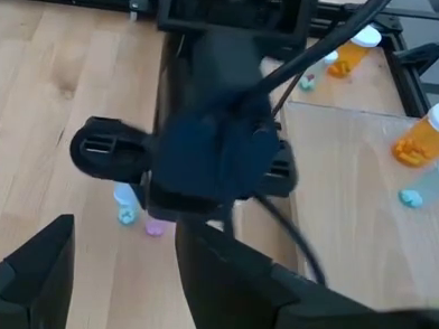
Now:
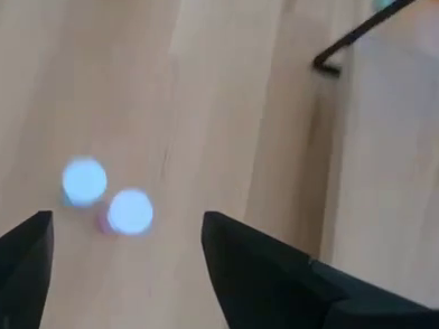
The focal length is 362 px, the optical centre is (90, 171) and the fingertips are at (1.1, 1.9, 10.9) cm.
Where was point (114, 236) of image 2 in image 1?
[157, 238]
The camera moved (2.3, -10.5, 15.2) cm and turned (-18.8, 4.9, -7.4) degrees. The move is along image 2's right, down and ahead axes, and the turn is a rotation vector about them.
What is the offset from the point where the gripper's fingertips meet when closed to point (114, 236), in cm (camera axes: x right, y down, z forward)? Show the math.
In image 1: (157, 238)
Lens distortion: small
With the camera's turn undone = (157, 238) rotated by (18.8, -4.9, 7.4) degrees = (123, 124)
Disparity in y = 124 - 236 = -112 px
Pixels from centre = 124 - 171 = -47 px
Depth = (focal length * move down - pixels from centre * move ahead) / disparity = (362 * (-10.5) - (-47) * 15.2) / (-112) = (-3801 - (-714.4)) / (-112) = -3086.6 / (-112) = 27.6 cm
Right of the camera = (x - centre x) * depth / focal length = (114 - 90) * 27.6 / 362 = 1.8 cm
Down from the camera = (y - centre y) * depth / focal length = (236 - 171) * 27.6 / 362 = 5.0 cm
Offset = (right, down, depth) - fingertips = (1.8, 5.0, 27.6) - (1.1, 1.9, 10.9) = (0.7, 3.1, 16.7) cm
Is that point where the fingertips would close? no
